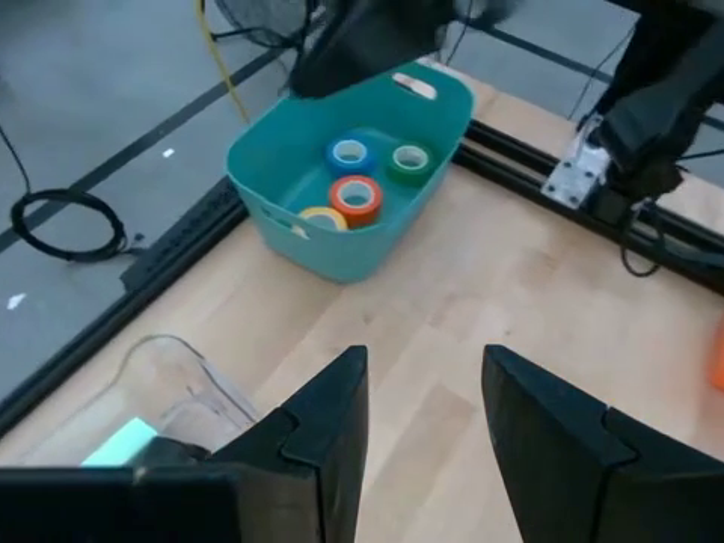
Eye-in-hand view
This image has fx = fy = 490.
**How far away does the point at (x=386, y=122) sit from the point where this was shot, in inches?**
26.7 inches.

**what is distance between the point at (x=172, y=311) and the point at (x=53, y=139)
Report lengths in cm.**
180.3 centimetres.

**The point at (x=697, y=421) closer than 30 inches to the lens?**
Yes.

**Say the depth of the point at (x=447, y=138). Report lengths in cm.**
62.0 centimetres.

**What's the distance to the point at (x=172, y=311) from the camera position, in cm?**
53.8 centimetres.

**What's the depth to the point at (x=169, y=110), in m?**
2.043 metres.

